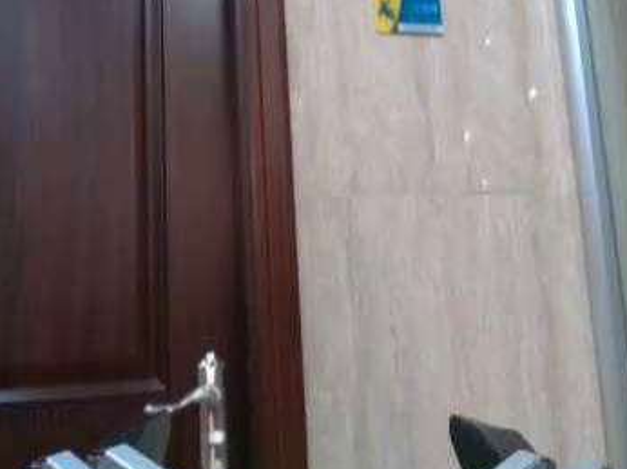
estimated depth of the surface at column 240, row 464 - 35.0 inches
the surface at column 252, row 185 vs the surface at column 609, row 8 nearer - the surface at column 252, row 185
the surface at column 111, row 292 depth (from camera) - 35.3 inches
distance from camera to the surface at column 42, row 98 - 36.1 inches
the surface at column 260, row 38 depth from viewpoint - 36.0 inches
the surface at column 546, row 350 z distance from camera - 37.4 inches
